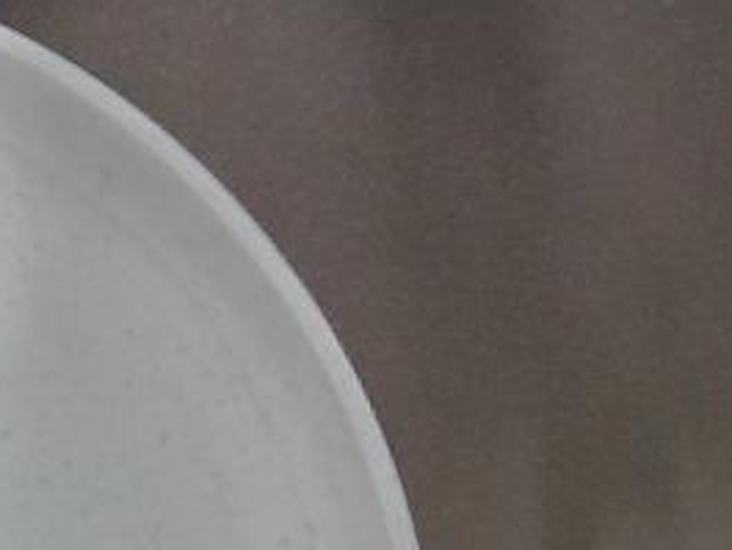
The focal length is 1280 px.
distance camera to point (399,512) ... 17 cm
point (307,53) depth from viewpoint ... 19 cm
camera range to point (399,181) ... 19 cm
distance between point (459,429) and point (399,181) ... 4 cm
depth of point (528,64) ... 19 cm
